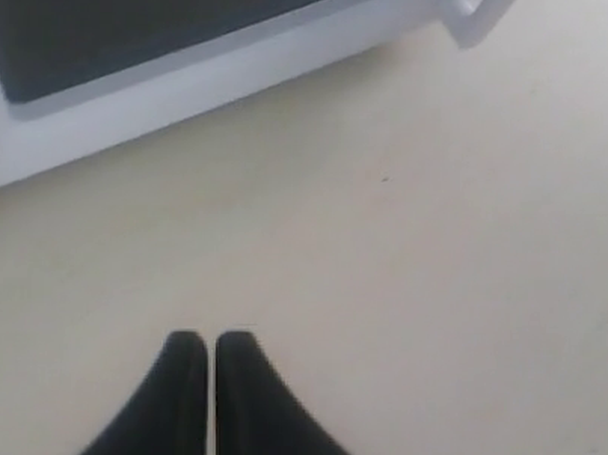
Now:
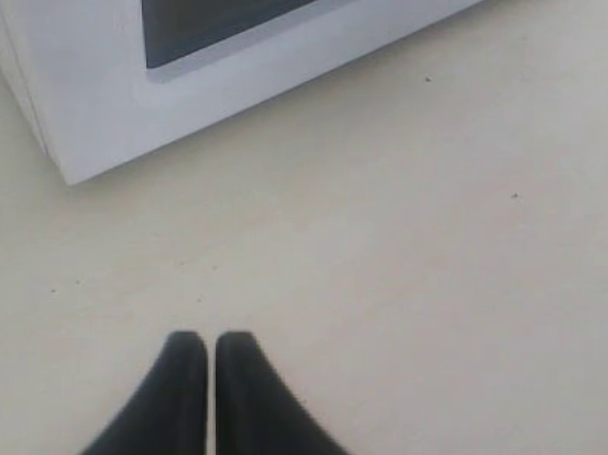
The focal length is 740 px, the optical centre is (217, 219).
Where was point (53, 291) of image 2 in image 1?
out of view
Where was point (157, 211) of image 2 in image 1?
[35, 231]
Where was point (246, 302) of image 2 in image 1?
[133, 317]
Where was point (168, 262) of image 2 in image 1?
[50, 284]
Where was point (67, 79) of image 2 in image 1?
out of view
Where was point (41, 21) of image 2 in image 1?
out of view
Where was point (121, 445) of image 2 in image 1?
on the gripper
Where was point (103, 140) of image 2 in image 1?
out of view
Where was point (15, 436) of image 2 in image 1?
out of view
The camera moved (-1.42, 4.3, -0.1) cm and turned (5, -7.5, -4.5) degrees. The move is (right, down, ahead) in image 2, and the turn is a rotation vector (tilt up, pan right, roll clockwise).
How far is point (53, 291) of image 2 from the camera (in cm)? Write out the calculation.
Same point in image 1: out of view, so can't triangulate
Depth by eye ~ 41.5 cm
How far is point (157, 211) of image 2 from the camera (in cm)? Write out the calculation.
Same point in image 1: (35, 231)
Lens distortion: small
With the camera's turn undone = (35, 231) rotated by (-5, 7.5, 4.5) degrees = (132, 285)
Parallax in y = 285 - 211 = 74 px
Pixels from centre = 285 - 219 = 66 px
Depth = (focal length * move down - pixels from centre * move ahead) / parallax = (740 * 4.3 - 66 * (-0.1)) / 74 = (3182 - (-6.6)) / 74 = 3188.6 / 74 = 43.1 cm
